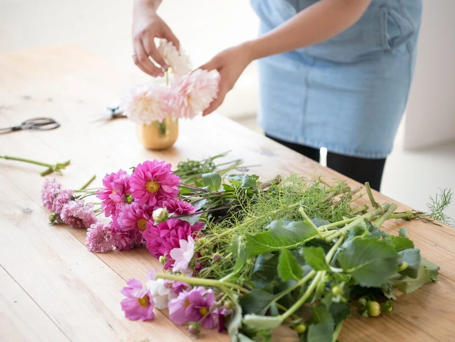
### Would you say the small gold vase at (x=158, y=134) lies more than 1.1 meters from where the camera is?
yes

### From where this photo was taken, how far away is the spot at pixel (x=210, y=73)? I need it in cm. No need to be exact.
about 151 centimeters

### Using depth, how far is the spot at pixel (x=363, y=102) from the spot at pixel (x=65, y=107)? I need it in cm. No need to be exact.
about 65 centimeters

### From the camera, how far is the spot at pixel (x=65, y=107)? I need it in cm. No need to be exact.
about 188 centimeters

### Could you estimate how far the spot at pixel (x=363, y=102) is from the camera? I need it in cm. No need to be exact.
about 179 centimeters

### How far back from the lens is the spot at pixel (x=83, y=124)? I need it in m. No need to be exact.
about 1.79 meters

